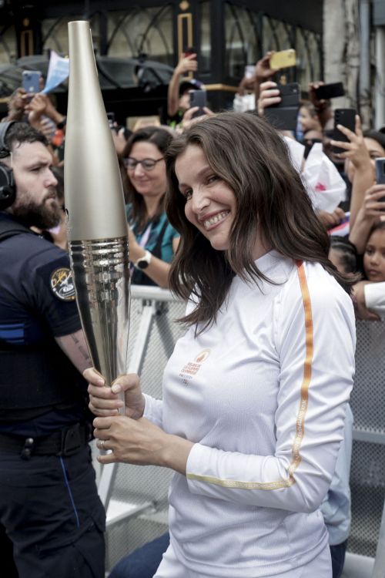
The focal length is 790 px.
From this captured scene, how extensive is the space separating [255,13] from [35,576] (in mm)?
11417

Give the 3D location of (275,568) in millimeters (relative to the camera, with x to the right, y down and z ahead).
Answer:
(166, 559, 1574)

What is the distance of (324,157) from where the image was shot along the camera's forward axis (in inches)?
146

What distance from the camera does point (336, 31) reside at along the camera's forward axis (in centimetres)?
1005

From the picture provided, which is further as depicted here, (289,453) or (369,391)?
(369,391)

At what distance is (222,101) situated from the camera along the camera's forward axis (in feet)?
37.2

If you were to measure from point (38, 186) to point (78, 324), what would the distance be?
0.54 m

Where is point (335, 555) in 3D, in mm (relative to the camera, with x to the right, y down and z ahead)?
(437, 815, 2408)

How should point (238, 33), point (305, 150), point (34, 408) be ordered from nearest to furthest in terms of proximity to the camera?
point (34, 408), point (305, 150), point (238, 33)

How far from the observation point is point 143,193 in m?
4.21

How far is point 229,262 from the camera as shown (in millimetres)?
1738

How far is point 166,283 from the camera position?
11.1ft

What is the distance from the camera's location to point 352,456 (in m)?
2.79

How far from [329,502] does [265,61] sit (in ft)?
9.10

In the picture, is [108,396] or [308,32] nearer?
[108,396]

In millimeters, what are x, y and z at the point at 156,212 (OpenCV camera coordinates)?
(-189, -404, 4145)

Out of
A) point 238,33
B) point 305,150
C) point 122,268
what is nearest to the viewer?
point 122,268

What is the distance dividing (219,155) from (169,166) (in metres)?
0.23

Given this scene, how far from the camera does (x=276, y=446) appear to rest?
5.03 feet

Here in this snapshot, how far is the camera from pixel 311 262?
164 centimetres

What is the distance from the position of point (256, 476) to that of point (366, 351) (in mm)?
1309

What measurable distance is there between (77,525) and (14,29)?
39.9 ft

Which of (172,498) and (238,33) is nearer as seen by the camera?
(172,498)
